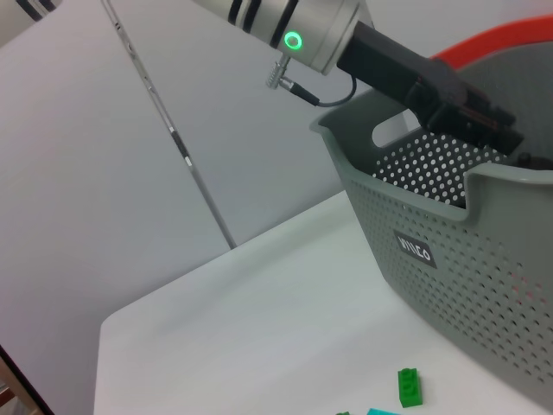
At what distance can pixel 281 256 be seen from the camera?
29.05 inches

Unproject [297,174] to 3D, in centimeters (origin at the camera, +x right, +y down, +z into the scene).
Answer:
(2.5, -5.7, 83.9)

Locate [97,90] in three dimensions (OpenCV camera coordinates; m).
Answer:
(-0.255, -0.165, 0.729)

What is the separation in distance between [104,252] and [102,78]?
261 millimetres

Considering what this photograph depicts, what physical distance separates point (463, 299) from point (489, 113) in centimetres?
16.6

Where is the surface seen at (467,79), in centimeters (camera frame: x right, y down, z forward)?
(19.9, -14.0, 56.5)

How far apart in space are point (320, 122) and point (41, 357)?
24.51 inches

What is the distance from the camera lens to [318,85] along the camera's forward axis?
0.80 m

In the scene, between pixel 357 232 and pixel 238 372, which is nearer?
pixel 238 372

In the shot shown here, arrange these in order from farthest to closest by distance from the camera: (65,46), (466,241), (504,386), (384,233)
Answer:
(65,46) > (384,233) > (504,386) > (466,241)

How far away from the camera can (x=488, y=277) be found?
0.33 m

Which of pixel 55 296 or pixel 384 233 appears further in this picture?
pixel 55 296

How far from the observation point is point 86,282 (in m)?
0.82

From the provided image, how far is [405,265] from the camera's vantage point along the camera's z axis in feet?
1.50

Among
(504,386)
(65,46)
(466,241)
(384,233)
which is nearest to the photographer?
(466,241)

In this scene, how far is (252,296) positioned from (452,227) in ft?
1.24

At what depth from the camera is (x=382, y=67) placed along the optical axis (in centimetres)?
42.8

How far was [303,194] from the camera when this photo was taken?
0.85m

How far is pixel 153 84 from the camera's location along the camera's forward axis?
2.438 ft

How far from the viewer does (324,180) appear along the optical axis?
33.61 inches

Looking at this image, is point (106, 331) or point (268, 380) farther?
point (106, 331)

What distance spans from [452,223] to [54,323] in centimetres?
70.2

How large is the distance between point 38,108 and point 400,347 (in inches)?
22.32
